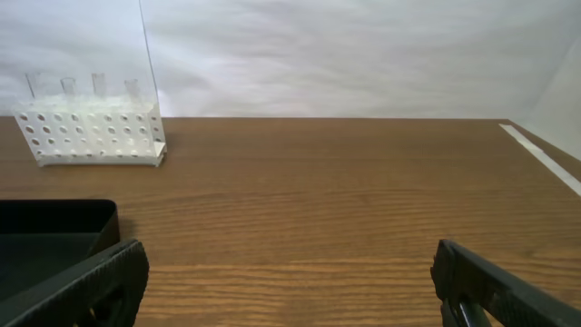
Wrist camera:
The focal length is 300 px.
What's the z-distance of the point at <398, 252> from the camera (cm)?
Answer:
Its depth is about 32.6 centimeters.
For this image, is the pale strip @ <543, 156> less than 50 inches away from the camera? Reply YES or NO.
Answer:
YES.
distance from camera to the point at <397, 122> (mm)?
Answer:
Depth: 634 millimeters.
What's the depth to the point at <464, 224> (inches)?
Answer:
The camera is 14.5 inches from the point at <464, 224>.
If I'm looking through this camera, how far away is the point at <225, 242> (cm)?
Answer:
The point at <225, 242> sits about 32.9 centimeters away.
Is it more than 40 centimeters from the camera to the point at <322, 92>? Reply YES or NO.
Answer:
YES.
